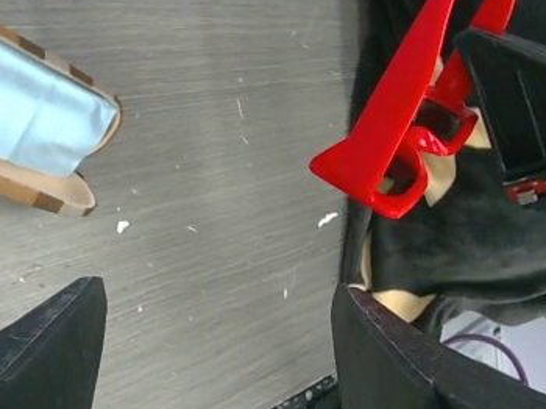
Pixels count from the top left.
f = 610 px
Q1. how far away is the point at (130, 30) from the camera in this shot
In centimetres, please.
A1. 44.4

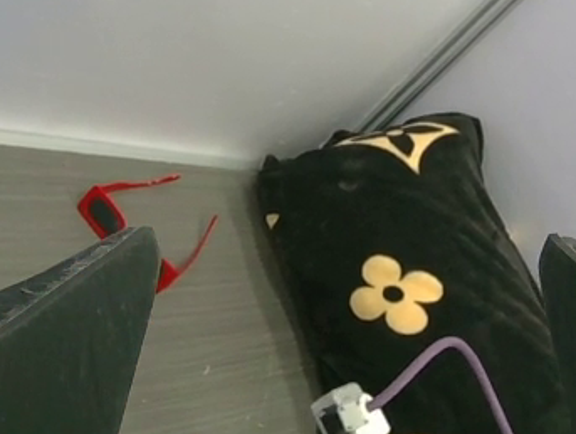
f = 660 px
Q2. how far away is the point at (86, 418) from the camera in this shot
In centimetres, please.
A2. 11.7

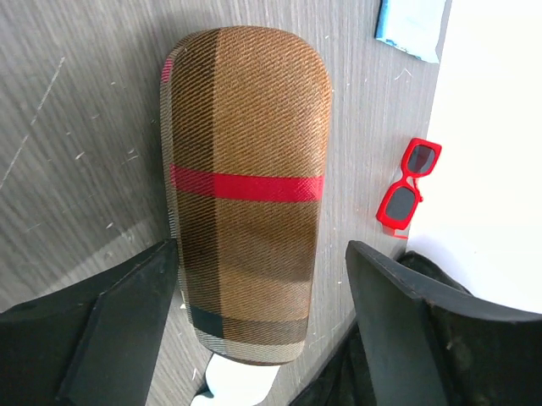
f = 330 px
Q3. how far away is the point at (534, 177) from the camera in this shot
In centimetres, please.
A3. 53.1

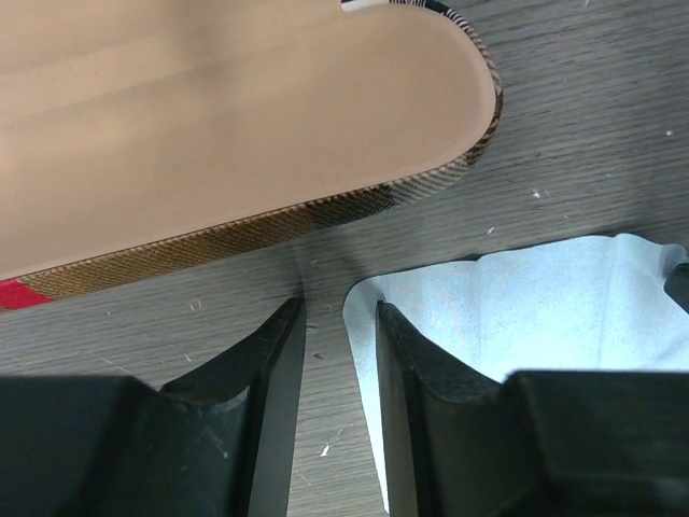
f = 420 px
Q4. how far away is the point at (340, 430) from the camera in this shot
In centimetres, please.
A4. 17.7

